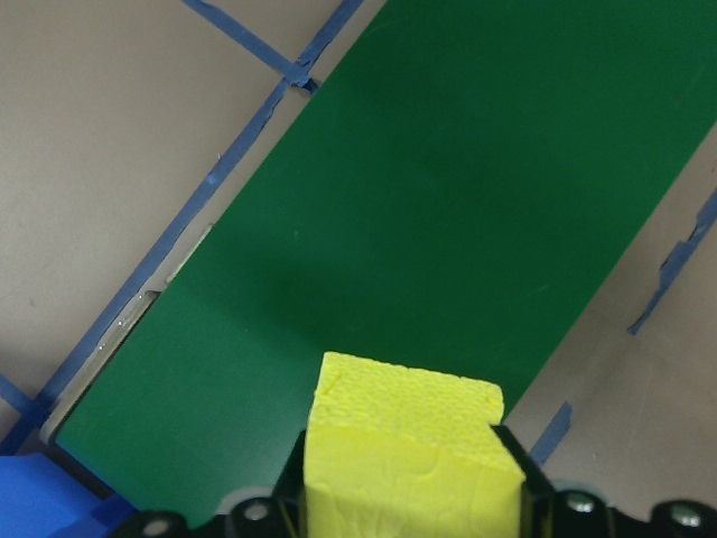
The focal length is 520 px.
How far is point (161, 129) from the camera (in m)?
0.31
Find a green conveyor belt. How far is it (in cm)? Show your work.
Pixel: (452, 198)
Edges: (280, 141), (552, 350)
Size in pixels = sqrt((552 - 280)^2 + (350 - 141)^2) = 343 px
True size ≈ 14.7 cm
Depth = focal length * true size / size in pixels = 520 * 14.7 / 343 = 22.3 cm
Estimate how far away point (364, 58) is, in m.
0.23
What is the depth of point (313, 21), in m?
0.31
